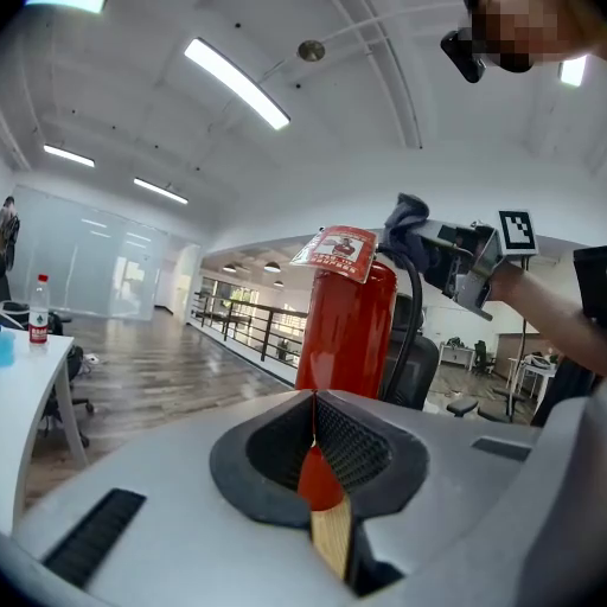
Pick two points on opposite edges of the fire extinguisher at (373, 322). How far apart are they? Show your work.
Actual size ≈ 15.3 cm
Endpoints: (309, 311), (417, 330)
Size in the image = √((417 − 309)² + (330 − 311)²) = 110 px
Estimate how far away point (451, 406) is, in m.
0.623
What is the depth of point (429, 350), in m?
0.590
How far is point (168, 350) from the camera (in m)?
2.403
